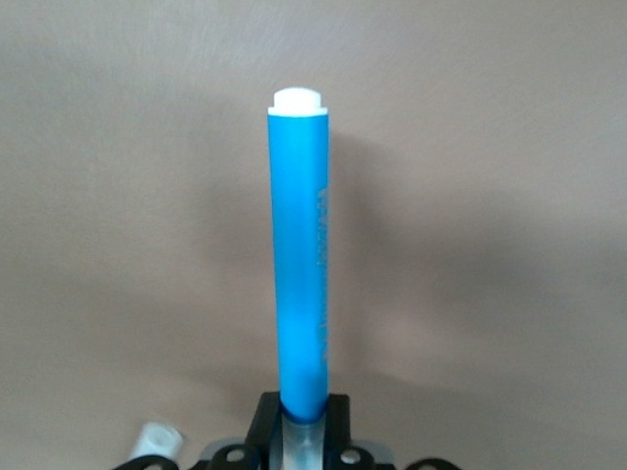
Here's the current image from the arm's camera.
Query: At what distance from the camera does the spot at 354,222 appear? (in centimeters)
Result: 17.6 centimeters.
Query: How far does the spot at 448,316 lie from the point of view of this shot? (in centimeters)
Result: 18.2 centimeters.
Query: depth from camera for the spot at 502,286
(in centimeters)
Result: 17.7 centimeters.
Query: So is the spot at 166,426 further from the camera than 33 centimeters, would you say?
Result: No.
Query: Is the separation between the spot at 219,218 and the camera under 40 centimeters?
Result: Yes.
